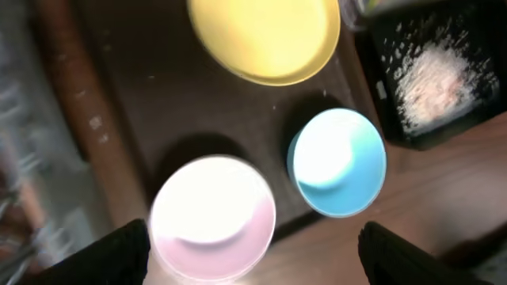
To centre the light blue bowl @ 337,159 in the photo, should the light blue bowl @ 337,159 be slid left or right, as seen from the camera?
left
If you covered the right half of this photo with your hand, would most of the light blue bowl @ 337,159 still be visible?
no
